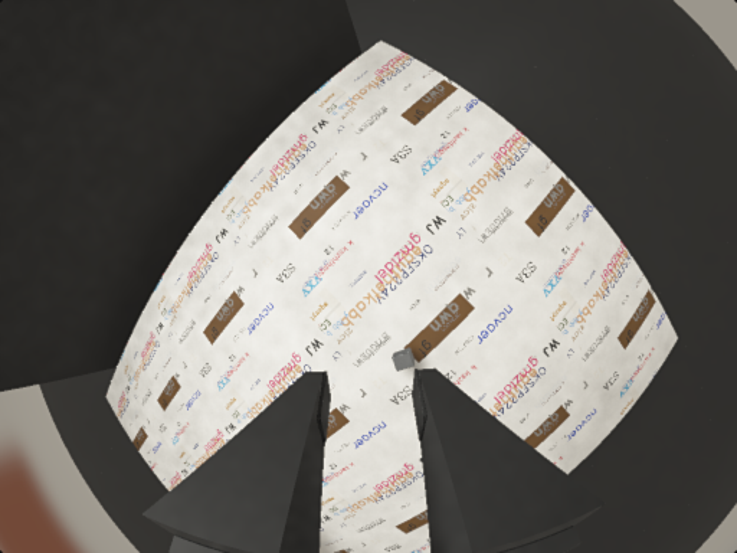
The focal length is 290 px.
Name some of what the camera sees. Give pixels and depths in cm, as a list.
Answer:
- block [403,359]: 36.0 cm

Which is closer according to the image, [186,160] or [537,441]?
[537,441]

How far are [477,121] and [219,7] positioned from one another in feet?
1.421

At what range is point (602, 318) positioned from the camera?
33.6cm

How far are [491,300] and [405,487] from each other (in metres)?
0.335

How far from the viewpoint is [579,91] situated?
3.015 ft

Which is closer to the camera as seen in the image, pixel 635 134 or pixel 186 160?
pixel 186 160

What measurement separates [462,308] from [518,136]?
0.939ft

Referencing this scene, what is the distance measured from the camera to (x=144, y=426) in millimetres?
488

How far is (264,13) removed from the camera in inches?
11.60

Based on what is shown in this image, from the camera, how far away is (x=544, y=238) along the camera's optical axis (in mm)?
359

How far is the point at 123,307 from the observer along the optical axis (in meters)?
0.530

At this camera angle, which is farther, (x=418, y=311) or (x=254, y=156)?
(x=254, y=156)

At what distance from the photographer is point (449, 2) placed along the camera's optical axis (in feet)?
3.420

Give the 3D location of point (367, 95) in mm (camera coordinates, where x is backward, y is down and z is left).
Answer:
(-413, -303, 1)

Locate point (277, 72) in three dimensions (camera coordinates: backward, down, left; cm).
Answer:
(-42.4, -38.4, 17.2)

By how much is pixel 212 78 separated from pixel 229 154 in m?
0.188

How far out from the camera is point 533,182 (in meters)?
0.364
